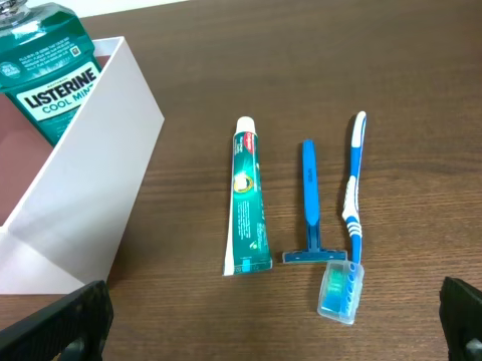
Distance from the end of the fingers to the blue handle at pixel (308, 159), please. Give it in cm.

18.5 centimetres

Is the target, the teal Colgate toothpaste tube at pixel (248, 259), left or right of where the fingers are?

Left

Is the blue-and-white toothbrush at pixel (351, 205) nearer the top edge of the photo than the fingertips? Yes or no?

Yes

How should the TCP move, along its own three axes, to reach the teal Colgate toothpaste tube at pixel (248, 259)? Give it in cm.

Left: 1.3 centimetres, down: 7.1 centimetres and forward: 10.8 centimetres

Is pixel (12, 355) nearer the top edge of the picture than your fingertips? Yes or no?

No

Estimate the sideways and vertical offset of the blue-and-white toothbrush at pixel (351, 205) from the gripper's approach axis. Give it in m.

Right: 0.061 metres and down: 0.045 metres

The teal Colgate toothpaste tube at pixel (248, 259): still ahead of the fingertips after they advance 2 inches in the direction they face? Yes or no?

Yes

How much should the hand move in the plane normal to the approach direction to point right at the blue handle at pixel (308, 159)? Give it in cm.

Right: 3.3 centimetres and down: 2.6 centimetres

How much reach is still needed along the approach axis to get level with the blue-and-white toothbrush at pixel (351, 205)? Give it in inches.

5.4 inches

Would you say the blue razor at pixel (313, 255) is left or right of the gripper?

Right

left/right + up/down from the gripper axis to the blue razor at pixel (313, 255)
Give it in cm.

Right: 3.1 centimetres and down: 6.9 centimetres

